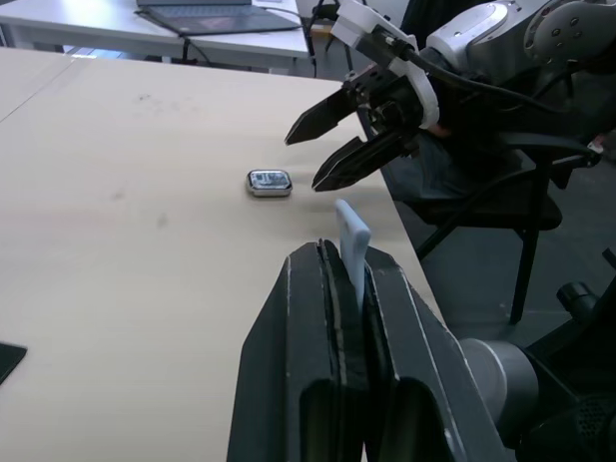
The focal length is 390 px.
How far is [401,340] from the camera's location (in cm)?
6.2

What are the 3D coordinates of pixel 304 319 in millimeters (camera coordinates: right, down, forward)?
(-1, 14, 64)

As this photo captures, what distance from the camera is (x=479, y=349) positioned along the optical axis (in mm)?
368

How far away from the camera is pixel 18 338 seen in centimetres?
21.0

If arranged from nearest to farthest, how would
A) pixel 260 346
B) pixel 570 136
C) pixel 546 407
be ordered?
pixel 260 346 → pixel 546 407 → pixel 570 136

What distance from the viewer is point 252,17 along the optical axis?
0.981m

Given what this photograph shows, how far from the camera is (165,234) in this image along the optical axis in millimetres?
288

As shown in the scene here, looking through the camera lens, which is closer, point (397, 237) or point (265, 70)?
point (397, 237)

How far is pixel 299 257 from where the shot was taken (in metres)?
0.079

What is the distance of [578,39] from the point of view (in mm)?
275

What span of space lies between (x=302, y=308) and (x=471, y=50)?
297mm

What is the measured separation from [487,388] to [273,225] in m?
0.237

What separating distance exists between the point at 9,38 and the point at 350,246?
1.121 m

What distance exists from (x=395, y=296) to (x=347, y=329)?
0.036 ft

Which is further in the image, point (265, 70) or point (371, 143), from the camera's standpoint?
point (265, 70)

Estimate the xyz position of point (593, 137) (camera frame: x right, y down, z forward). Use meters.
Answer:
(0.646, -0.212, 0.876)

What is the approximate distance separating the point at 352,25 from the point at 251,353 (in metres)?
0.251

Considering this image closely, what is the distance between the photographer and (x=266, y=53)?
846 mm

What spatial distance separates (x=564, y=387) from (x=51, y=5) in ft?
3.901

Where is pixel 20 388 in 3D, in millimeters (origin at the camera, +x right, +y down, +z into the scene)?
(-141, 77, 190)

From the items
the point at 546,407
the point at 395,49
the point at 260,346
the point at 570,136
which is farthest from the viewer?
the point at 570,136

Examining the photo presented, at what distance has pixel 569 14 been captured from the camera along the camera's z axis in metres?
0.267

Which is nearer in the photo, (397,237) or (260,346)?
(260,346)
